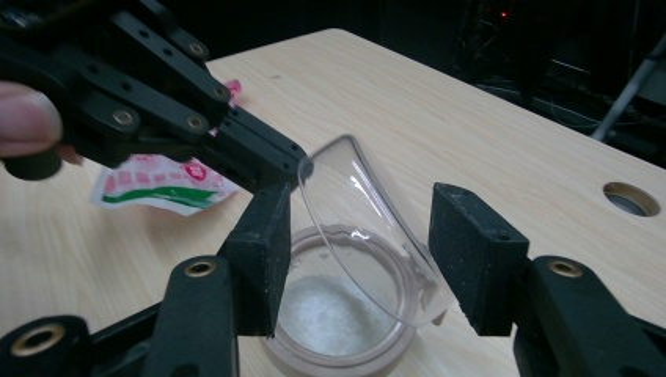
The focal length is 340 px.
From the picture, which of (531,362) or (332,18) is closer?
(531,362)

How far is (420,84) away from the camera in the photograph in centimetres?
51.2

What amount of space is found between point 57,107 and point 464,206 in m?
0.121

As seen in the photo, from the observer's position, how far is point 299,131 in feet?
1.354

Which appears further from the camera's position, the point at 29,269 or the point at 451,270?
the point at 29,269

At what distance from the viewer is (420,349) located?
233mm

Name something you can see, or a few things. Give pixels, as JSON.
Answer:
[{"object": "lid", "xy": [362, 226]}]

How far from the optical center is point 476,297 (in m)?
0.073

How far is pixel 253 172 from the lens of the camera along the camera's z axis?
0.135m

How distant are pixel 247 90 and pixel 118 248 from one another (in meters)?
0.279

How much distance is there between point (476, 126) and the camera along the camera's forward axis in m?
0.433

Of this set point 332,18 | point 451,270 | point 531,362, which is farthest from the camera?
point 332,18

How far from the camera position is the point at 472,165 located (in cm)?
37.6

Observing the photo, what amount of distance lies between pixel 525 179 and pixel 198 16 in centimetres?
107.2

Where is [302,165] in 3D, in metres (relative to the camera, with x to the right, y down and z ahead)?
(-0.012, -0.009, 0.139)

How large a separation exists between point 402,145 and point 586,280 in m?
0.346

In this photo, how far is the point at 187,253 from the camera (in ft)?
0.924

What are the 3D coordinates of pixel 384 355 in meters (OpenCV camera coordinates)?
(0.021, 0.069, 0.140)
